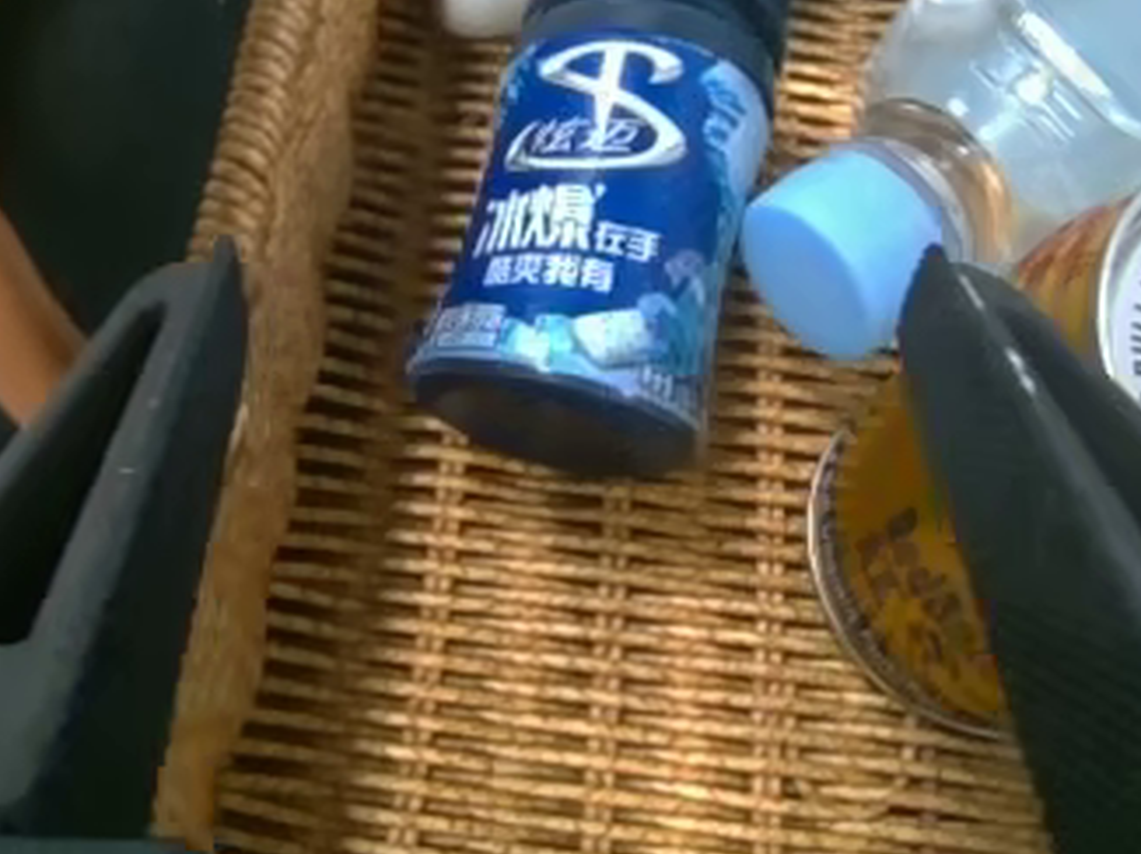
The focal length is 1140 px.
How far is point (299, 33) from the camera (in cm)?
16.4
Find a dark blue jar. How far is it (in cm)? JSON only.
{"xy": [558, 365], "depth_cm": 16.9}
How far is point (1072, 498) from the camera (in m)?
0.089
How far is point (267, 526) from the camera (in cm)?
18.8
